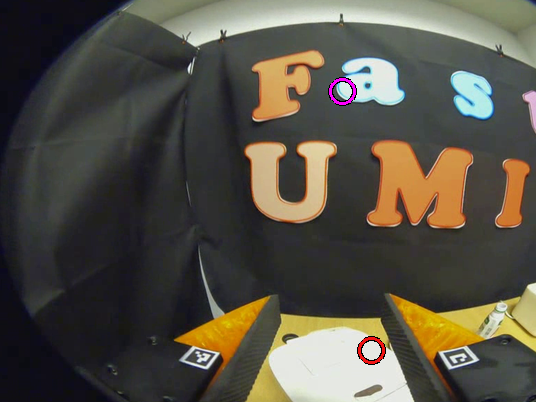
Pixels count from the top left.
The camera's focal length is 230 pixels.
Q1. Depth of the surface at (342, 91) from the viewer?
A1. In this image, the depth of the surface at (342, 91) is roughly 63.2 cm.

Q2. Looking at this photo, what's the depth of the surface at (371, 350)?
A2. In this image, the depth of the surface at (371, 350) is roughly 30.9 cm.

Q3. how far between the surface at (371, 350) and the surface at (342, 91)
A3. Going straight from the surface at (371, 350) to the surface at (342, 91) covers 83.2 cm.

